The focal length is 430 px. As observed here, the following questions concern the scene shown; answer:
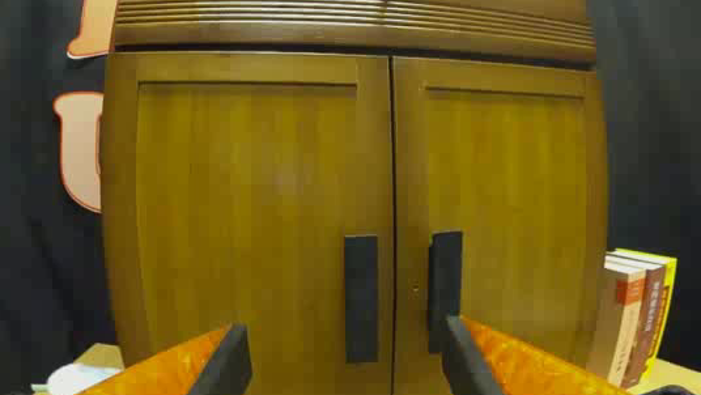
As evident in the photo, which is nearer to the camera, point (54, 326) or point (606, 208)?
point (606, 208)

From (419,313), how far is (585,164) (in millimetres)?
263

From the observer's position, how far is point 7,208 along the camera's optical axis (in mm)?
837

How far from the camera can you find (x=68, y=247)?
93.8 cm

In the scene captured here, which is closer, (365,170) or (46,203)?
(365,170)

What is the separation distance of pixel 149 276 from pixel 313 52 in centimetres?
28.1

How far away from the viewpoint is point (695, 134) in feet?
2.758

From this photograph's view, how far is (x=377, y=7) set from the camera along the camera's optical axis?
372 millimetres

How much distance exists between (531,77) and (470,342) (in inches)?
14.55

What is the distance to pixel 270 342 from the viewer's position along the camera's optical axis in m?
0.377

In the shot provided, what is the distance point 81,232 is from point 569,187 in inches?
42.46

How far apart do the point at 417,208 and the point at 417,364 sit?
0.635 ft

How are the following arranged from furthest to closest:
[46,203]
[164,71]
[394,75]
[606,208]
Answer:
1. [46,203]
2. [606,208]
3. [394,75]
4. [164,71]

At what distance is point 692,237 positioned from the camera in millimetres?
857

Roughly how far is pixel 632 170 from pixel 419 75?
98.8 cm

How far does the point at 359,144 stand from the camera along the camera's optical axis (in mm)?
375

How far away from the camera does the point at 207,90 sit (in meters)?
0.344

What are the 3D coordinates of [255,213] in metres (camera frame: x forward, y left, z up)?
(0.362, 0.083, -0.018)

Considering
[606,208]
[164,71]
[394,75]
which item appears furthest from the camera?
[606,208]

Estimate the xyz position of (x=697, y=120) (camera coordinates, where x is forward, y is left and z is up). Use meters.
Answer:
(0.828, -0.943, 0.186)

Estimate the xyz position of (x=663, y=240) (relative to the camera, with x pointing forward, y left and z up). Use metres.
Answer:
(0.940, -0.878, -0.176)

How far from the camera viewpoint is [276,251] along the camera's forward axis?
369 mm

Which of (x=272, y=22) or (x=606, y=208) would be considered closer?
(x=272, y=22)
